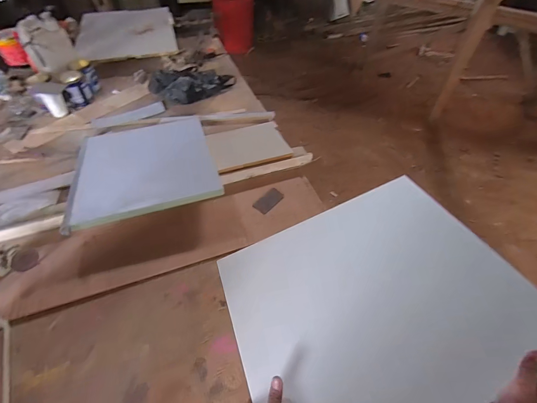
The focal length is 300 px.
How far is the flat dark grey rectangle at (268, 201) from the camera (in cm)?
106.4
